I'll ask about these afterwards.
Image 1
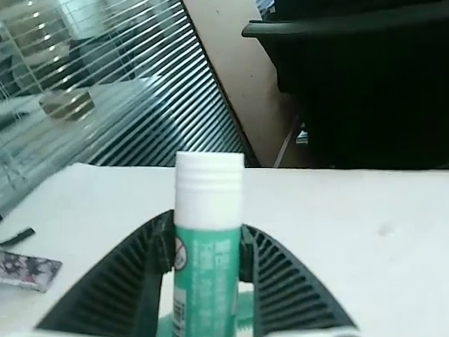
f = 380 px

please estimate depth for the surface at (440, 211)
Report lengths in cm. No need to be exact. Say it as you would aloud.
Thirty-six centimetres
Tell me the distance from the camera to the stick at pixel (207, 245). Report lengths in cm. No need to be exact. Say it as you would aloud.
Twelve centimetres
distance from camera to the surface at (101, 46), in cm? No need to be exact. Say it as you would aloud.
Eighty-seven centimetres
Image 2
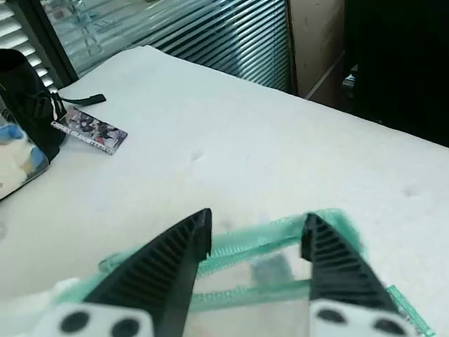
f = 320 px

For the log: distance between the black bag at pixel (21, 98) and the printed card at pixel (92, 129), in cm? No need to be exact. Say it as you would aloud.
Ten centimetres
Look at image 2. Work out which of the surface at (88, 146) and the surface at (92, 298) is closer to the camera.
The surface at (92, 298)
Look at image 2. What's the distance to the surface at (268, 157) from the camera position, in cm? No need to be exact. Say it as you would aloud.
Forty-four centimetres
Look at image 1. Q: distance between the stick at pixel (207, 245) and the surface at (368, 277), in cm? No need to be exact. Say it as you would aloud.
Twenty-five centimetres
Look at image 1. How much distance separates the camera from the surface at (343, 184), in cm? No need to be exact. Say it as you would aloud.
Forty-one centimetres
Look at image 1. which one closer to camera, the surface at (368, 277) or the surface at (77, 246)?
The surface at (368, 277)
